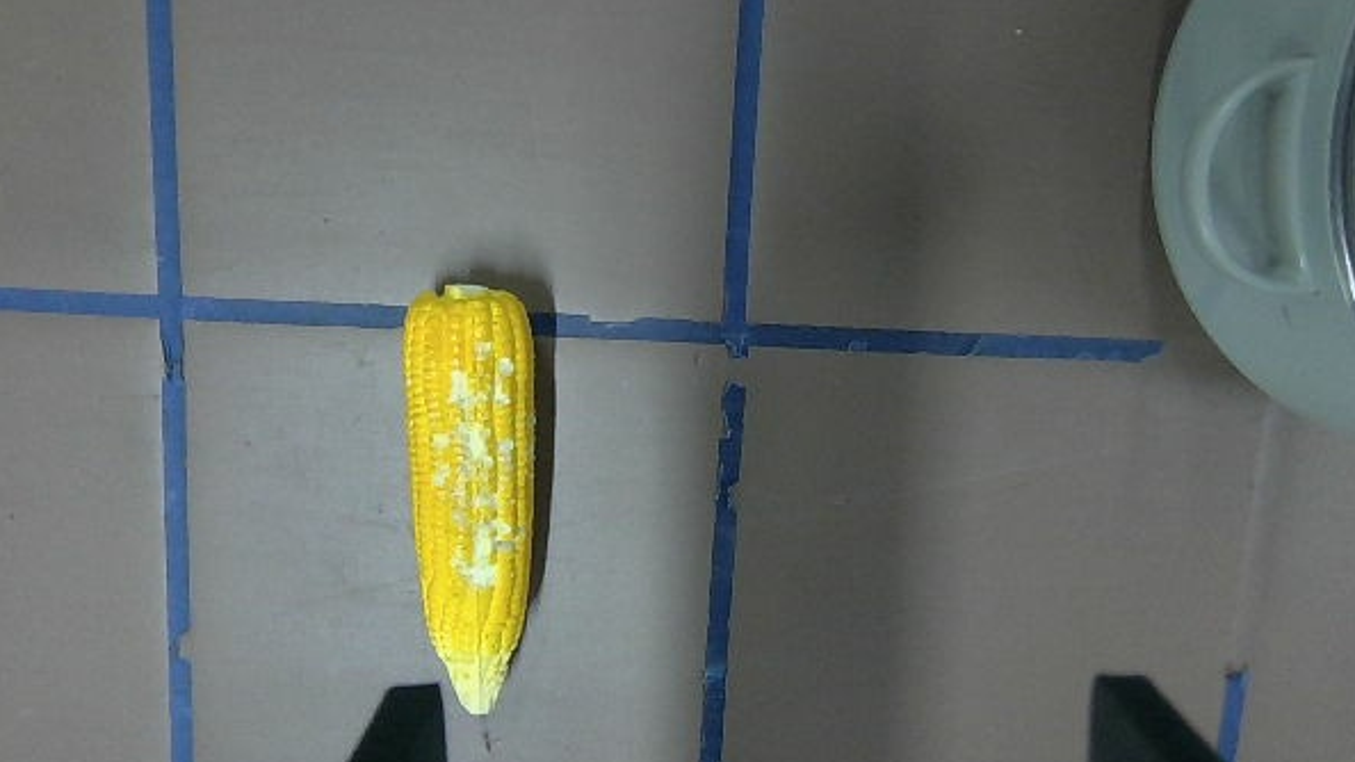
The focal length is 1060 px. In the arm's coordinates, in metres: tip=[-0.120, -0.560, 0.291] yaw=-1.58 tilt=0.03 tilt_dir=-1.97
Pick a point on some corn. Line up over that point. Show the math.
Corn: pixel (466, 345)
Where the gripper would land: (692, 374)
Gap right in the image ≈ -0.087 m
Gap up in the image ≈ 0.021 m
Image right, in the arm's axes = (cos(yaw), sin(yaw)) = (cos(-1.58), sin(-1.58)) = (-0.009, -1.000)
Image up, in the arm's axes = (-sin(yaw), cos(yaw)) = (1.000, -0.009)
Move = gap right × image right + gap up × image up = -0.087 × (-0.009, -1.000) + 0.021 × (1.000, -0.009) = (0.022, 0.087) m
Goal = tip + move = (-0.120, -0.560) + (0.022, 0.087) = (-0.098, -0.473) m
Distance to move = √(0.022² + 0.087²) = 0.090 m
Lined up before moving (within 0.02 m)? 0.090 ≥ 0.02, so no
